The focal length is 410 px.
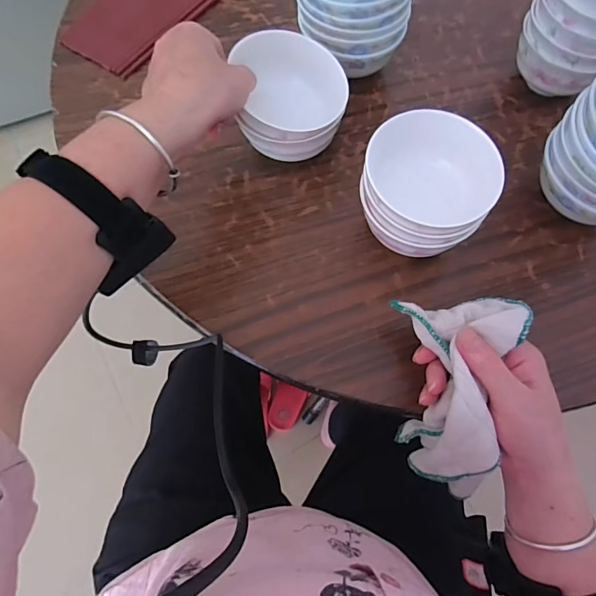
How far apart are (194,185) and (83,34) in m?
0.249

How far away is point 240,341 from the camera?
35.9 cm

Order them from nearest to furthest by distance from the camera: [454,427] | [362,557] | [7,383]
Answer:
[7,383] → [454,427] → [362,557]

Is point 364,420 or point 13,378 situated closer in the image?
point 13,378

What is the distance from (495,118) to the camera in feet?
1.447

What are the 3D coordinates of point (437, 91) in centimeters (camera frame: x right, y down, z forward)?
(16.3, -23.8, 45.7)

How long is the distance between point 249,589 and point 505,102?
51.4 cm

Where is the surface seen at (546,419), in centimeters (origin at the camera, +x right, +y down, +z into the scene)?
(16.9, 8.2, 26.4)

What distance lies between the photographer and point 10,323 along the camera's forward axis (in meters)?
0.235

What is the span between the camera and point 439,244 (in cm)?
32.3

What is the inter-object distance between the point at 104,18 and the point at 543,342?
60.0cm

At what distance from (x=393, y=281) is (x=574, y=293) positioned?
0.568 feet

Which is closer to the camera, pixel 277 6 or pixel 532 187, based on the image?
pixel 532 187

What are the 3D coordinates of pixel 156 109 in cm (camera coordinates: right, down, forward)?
(-9.1, -12.4, 28.0)

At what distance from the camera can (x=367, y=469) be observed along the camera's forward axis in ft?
1.796

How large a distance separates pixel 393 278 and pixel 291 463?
2.460 feet

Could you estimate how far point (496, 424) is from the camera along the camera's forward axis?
0.905ft

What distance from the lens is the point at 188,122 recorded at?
0.294m

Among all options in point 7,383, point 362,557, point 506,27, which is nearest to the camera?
point 7,383

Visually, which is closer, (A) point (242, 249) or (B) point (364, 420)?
(A) point (242, 249)

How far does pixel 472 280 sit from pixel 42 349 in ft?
1.098

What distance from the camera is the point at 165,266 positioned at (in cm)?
39.1

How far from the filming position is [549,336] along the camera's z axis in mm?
359
